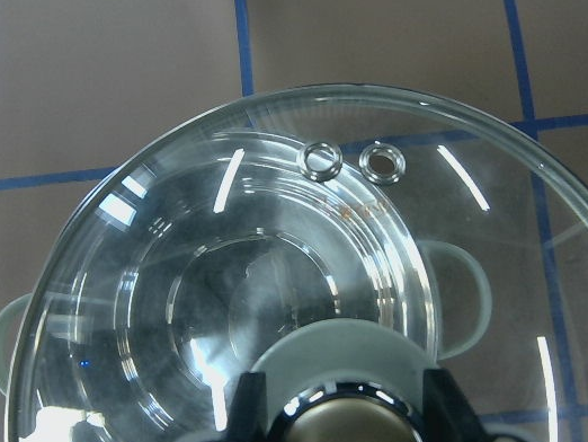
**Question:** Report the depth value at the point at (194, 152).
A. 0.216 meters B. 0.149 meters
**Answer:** A

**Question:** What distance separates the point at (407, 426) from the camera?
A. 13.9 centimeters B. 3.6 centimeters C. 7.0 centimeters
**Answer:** A

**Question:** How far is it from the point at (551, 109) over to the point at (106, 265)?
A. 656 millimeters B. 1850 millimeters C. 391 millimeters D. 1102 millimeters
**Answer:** C

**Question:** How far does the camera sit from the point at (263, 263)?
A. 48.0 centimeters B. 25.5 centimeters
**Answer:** B

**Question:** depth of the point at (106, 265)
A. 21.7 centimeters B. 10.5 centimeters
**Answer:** A

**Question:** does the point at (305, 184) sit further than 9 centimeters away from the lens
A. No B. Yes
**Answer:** B

